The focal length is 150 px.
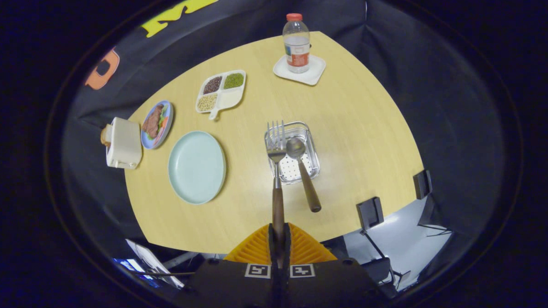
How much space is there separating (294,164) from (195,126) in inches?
12.51

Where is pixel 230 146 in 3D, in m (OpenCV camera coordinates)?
(-0.107, -0.022, 0.357)

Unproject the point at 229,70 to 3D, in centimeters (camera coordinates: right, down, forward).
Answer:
(-16.0, -33.2, 41.7)

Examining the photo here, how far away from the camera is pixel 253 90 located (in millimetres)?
379

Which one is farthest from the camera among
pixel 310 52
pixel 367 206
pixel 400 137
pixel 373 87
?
pixel 310 52

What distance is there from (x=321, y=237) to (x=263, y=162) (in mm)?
242

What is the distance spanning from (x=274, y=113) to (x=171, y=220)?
0.499 metres

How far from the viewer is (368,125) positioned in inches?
11.72

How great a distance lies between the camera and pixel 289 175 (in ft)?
1.003

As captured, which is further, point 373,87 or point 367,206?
point 373,87

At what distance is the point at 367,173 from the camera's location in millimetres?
279

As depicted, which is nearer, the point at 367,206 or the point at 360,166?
the point at 367,206

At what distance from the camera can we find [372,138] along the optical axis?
0.290m

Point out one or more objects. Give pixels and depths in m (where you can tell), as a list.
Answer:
- desk [354, 129]: 0.304 m
- pale plate [196, 167]: 0.358 m
- spoon [303, 173]
- fork [276, 175]
- wire cutlery holder [308, 150]
- bottle [296, 43]

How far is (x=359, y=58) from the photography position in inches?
18.62

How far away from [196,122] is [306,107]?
317 millimetres

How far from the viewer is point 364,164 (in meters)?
0.284

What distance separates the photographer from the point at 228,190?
1.108 feet
